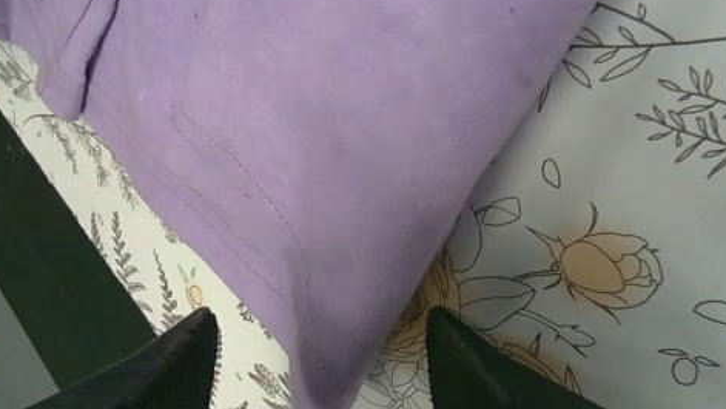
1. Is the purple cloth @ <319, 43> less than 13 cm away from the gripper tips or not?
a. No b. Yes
b
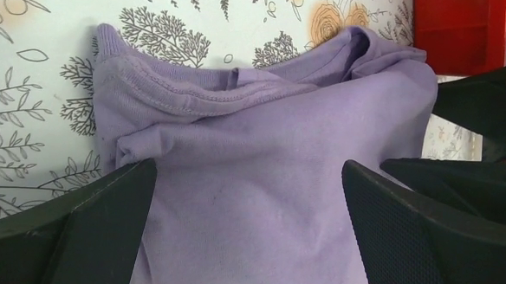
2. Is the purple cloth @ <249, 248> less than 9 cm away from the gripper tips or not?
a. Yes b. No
a
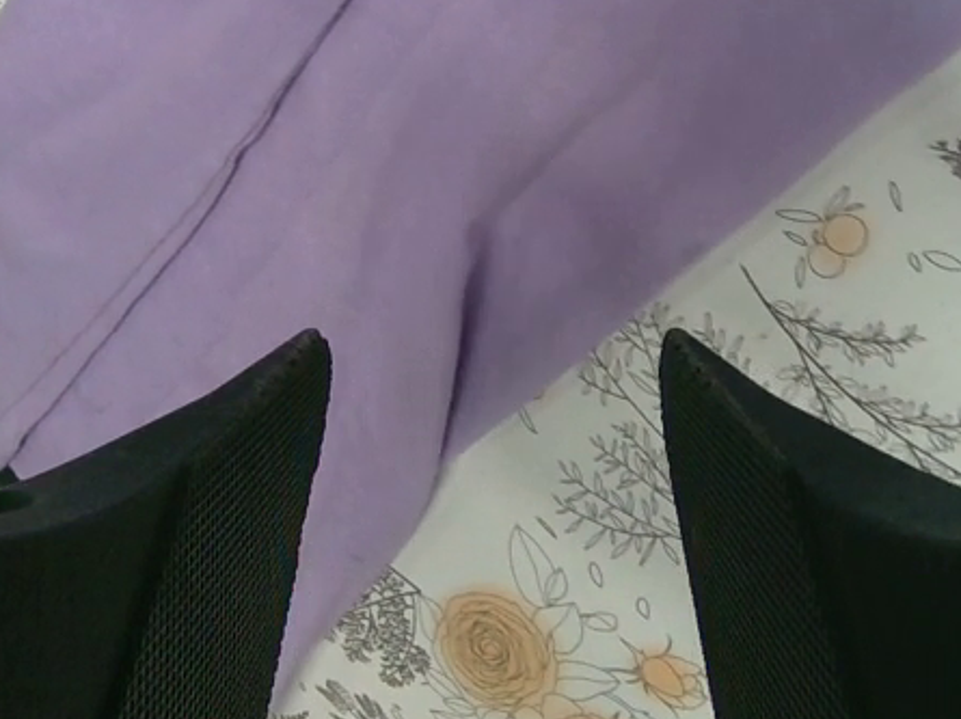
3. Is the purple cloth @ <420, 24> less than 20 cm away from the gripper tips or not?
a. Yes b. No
a
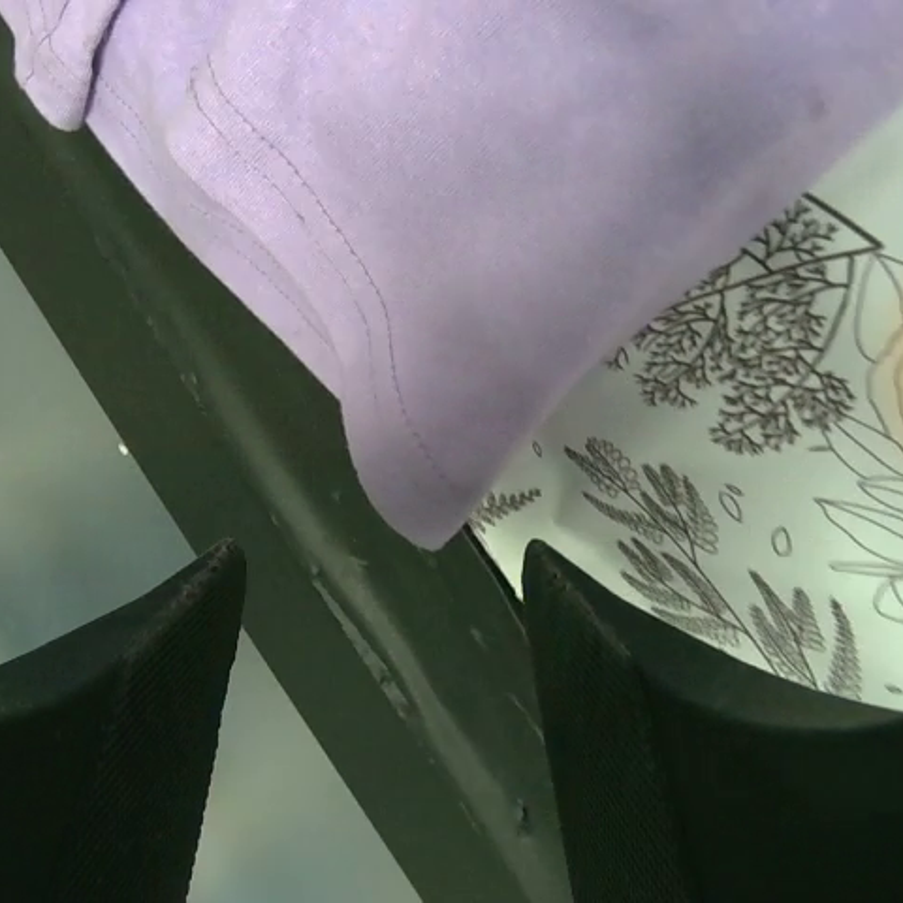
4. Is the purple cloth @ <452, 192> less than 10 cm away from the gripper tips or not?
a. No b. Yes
b
